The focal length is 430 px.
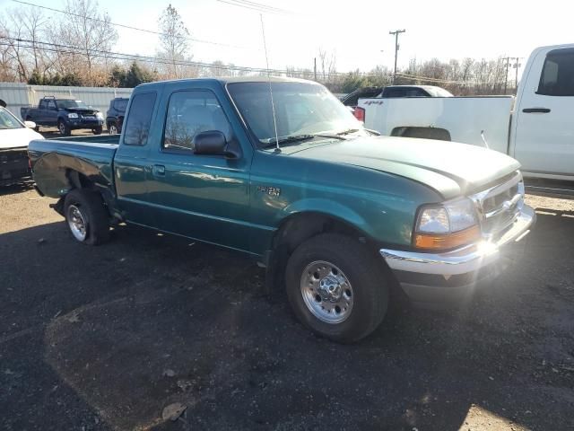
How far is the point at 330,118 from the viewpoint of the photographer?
4281 millimetres

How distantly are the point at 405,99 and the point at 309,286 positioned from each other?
13.8ft

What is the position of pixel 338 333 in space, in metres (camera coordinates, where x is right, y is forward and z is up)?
(0.38, 3.21, -0.87)

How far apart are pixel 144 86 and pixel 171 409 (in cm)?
326

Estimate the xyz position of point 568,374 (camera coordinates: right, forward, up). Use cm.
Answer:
(185, 285, -105)

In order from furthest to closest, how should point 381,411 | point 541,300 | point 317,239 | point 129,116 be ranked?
1. point 129,116
2. point 541,300
3. point 317,239
4. point 381,411

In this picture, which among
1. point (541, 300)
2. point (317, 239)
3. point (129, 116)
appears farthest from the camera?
point (129, 116)

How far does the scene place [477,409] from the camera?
8.42 ft

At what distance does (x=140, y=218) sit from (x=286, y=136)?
6.62 ft

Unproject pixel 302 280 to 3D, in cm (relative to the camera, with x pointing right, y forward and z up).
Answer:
(12, 337, -50)

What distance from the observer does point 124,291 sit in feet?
14.0

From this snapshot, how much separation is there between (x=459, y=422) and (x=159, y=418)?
175cm

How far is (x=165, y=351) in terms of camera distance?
326cm

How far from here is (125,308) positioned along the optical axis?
394cm

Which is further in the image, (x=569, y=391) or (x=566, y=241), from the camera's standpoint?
(x=566, y=241)

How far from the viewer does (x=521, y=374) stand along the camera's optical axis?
2857 mm

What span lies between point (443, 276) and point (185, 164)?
2.44 metres

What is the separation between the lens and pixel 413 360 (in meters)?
3.05

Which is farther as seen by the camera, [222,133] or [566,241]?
[566,241]

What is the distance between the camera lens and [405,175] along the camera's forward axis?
113 inches

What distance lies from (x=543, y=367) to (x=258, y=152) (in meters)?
2.55

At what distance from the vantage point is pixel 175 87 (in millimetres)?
4184

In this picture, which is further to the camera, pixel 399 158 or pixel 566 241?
pixel 566 241
